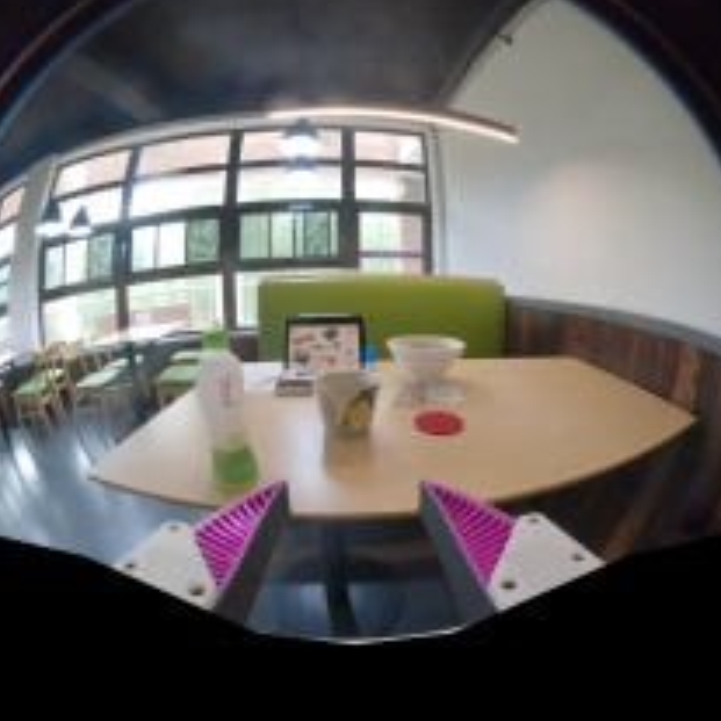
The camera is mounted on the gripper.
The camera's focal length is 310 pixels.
Give the pixel coordinates of a green bench. Write can't see it for anything that's not in the picture. -> (x=384, y=311)
Depth reading at the spot at (x=398, y=391) in centimetres? -> 68.9 cm
Of the white bowl at (x=423, y=357) and the spot at (x=165, y=214), which lies nearer to the camera? Write can't see it for anything that's not in the picture. -> the white bowl at (x=423, y=357)
Tell me how far into the scene the spot at (x=604, y=329) sits, measured from the camera. In centimetres, please. -> 82.3 cm
